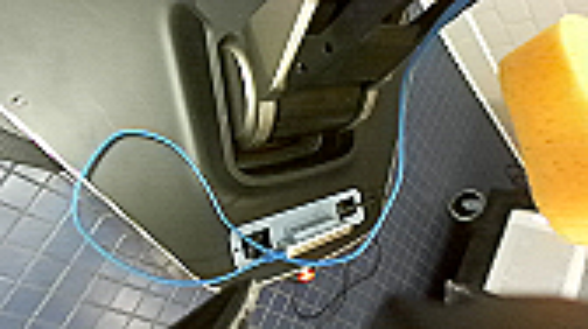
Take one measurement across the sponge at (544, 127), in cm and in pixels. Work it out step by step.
Actual size ≈ 17.1 cm
Opposite edges: (544, 33), (544, 215)
Size in the image = 215 - 33 = 182 px
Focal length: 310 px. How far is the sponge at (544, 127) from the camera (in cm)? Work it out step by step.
Distance from the camera = focal length * actual size / size in the image = 310 * 17.1 / 182 = 29.1 cm
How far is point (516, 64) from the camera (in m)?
0.316
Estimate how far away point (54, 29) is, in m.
0.296
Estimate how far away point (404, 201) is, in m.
1.127
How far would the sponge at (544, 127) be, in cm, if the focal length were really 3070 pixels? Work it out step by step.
Distance from the camera = focal length * actual size / size in the image = 3070 * 17.1 / 182 = 288.4 cm
